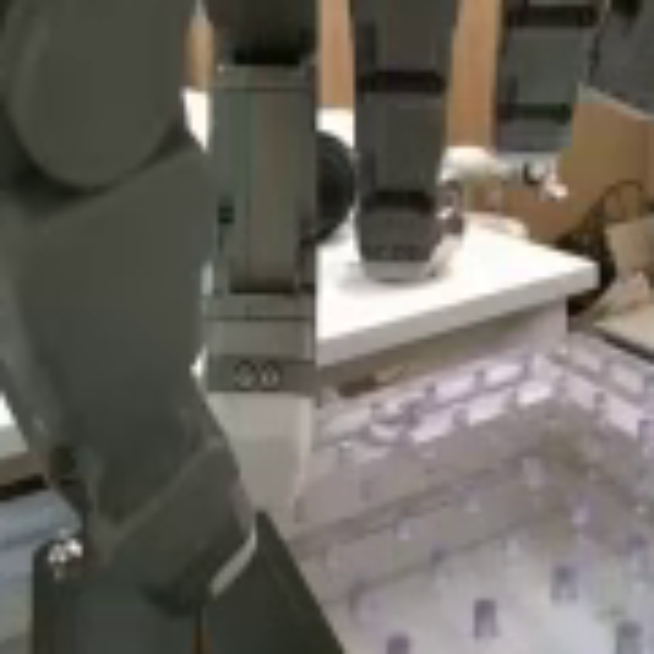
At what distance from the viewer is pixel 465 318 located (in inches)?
26.14

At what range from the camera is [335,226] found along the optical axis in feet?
3.03

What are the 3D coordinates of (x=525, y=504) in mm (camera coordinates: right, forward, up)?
(63, 233, -42)

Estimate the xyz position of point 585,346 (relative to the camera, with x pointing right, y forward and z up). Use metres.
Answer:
(0.118, 0.336, -0.007)

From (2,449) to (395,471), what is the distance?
14.99 inches

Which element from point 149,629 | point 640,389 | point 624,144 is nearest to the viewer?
point 149,629

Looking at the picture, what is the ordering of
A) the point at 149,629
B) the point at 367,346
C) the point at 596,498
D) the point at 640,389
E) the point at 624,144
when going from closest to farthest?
the point at 149,629 → the point at 596,498 → the point at 640,389 → the point at 367,346 → the point at 624,144

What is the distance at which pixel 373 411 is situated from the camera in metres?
0.31

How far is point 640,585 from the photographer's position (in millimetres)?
190

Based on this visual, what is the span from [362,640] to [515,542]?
5.5 centimetres

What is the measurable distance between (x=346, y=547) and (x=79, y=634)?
0.258ft

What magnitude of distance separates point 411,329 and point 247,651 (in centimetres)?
48.2

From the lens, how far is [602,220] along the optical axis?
3074 millimetres

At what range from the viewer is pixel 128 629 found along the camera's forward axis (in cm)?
18.8

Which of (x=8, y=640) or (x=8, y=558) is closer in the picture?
(x=8, y=640)

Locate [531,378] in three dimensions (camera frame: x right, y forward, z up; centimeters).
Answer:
(8.7, 31.5, -1.7)

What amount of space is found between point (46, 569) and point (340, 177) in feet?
2.39

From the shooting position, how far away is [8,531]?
0.858 feet

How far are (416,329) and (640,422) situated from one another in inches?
15.07

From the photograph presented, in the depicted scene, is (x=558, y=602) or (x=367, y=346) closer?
(x=558, y=602)

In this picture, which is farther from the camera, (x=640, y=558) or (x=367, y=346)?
(x=367, y=346)

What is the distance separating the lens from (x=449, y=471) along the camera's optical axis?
259 mm

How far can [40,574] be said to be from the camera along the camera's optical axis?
0.705ft
